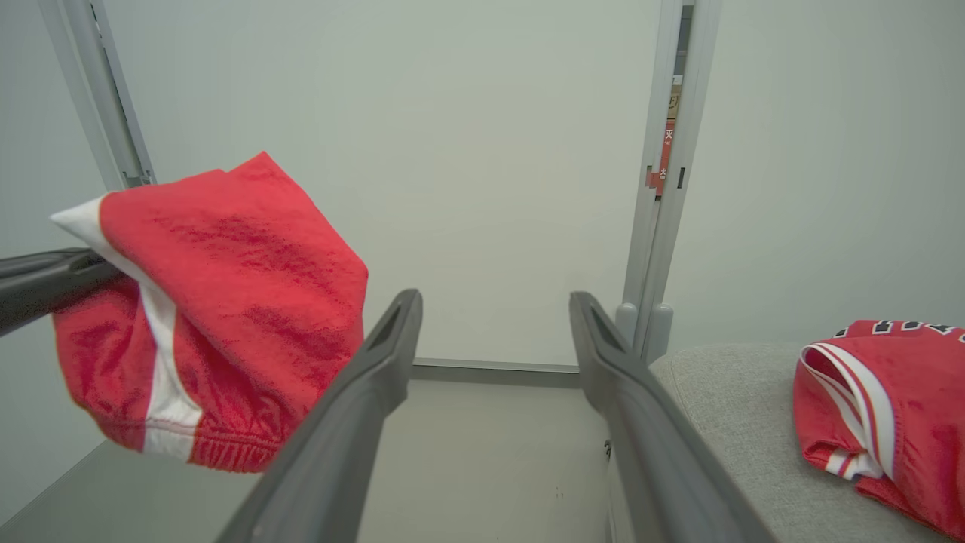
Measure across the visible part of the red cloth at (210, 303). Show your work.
Real span ≈ 13.7 cm
Endpoints: (178, 181), (254, 471)
Span in the image = √((254 - 178)² + (471 - 181)²) = 300 px
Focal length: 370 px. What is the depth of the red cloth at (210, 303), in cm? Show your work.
Distance from the camera = focal length · real span / span in the image = 370 · 13.7 / 300 = 16.9 cm
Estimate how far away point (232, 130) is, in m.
0.68
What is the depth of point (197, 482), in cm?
65.2
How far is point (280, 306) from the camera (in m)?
0.17
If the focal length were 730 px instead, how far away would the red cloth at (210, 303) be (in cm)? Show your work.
Distance from the camera = focal length · real span / span in the image = 730 · 13.7 / 300 = 33.3 cm
